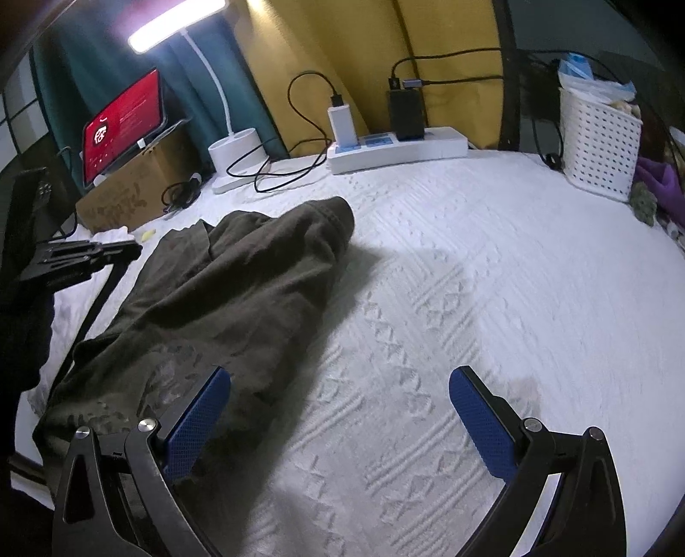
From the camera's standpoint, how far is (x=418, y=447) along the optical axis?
0.349 ft

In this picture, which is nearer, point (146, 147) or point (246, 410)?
point (246, 410)

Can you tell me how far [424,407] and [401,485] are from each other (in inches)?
1.62

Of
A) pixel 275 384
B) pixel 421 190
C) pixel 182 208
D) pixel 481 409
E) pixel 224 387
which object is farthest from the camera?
pixel 182 208

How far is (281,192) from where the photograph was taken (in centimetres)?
31.9

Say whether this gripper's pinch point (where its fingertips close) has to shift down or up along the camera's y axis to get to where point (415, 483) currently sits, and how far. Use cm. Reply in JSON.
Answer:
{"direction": "down", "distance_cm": 5.1}

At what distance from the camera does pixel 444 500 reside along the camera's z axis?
0.280 ft

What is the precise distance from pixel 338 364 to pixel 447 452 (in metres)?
0.08

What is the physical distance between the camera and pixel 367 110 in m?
0.31

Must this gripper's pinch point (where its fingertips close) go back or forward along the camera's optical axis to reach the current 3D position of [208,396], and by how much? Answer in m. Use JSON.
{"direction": "back", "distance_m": 0.041}

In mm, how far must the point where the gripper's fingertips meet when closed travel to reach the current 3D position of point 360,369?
17

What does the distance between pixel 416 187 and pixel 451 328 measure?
0.563 feet

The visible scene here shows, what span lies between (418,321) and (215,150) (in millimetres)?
418

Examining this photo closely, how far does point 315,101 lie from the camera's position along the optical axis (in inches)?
11.99

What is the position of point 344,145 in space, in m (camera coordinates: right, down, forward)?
(0.006, -0.194, 0.308)

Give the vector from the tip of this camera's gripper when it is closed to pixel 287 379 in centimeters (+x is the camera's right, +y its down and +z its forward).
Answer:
(-3.0, 1.2, 1.0)

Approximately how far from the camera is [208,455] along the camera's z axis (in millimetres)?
115

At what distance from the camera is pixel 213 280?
0.17 m

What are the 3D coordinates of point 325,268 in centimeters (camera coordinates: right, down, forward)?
(-0.9, -1.6, 17.0)

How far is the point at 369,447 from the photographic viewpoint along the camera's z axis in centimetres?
11.3

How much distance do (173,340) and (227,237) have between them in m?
0.10

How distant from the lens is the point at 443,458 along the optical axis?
9.9 centimetres

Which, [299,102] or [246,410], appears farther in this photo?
[299,102]

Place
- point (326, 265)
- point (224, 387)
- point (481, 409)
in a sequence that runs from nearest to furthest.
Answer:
1. point (481, 409)
2. point (224, 387)
3. point (326, 265)

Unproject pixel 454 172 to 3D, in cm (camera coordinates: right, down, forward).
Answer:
(13.2, -14.0, 26.2)

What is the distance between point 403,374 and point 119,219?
572 mm

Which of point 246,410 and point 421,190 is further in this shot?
point 421,190
